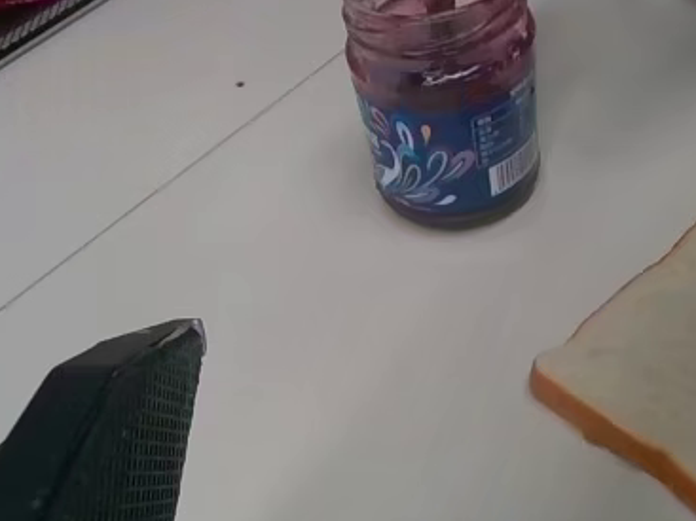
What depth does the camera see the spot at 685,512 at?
I'd estimate 7.1 in.
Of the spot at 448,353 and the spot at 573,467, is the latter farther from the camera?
No.
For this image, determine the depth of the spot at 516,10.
About 8.5 in.
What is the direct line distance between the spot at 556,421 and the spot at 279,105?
Best guess: 7.7 in.
